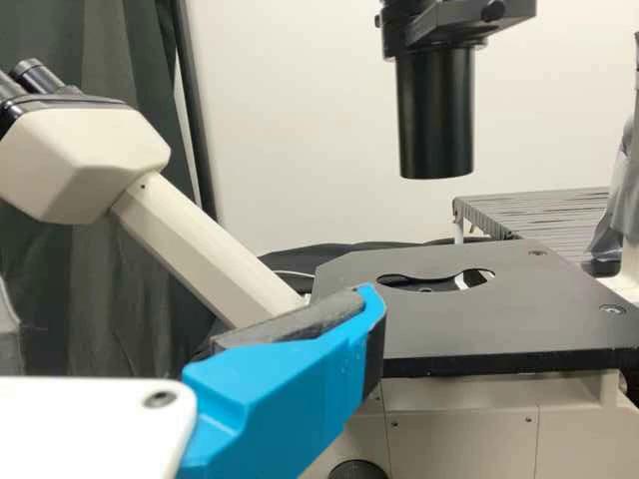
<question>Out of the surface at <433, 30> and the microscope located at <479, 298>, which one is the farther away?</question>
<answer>The microscope located at <479, 298>.</answer>
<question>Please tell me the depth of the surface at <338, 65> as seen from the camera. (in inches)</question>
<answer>44.4 in.</answer>
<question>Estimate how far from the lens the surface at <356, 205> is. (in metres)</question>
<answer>1.217 m.</answer>
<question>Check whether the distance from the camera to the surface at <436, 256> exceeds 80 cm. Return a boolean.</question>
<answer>False</answer>
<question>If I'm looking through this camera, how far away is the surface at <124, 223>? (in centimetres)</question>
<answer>29.8 cm.</answer>
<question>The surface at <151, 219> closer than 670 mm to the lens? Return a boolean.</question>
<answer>True</answer>
